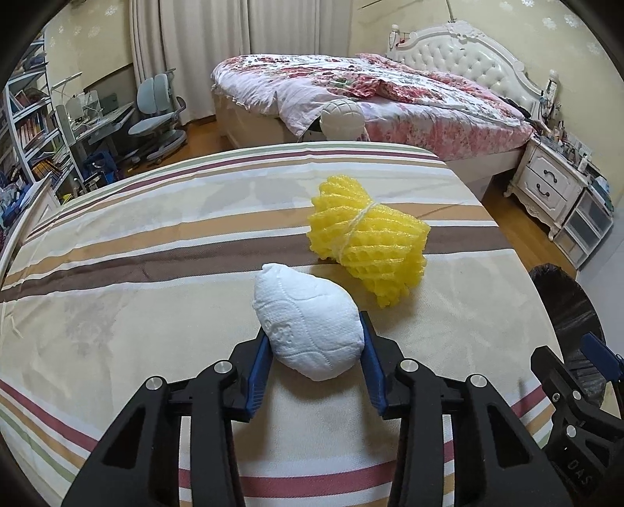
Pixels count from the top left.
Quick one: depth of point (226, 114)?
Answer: Approx. 140.0 cm.
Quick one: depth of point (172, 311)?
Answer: Approx. 13.1 cm.
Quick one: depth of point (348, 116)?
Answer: Approx. 39.5 cm.
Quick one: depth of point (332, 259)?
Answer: Approx. 15.8 cm.
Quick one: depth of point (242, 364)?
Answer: Approx. 8.0 cm.
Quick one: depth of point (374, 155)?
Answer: Approx. 25.8 cm.
